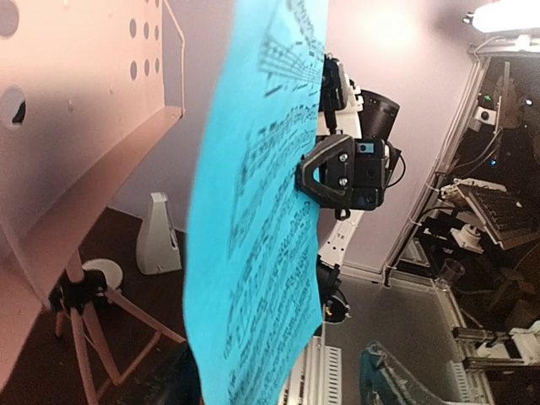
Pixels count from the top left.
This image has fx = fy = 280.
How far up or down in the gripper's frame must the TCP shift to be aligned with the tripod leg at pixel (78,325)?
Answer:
Move 11.8 centimeters down.
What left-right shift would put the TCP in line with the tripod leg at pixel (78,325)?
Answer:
About 21.2 centimeters to the left, I think.
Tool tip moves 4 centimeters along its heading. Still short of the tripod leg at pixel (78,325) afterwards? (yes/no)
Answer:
Yes.
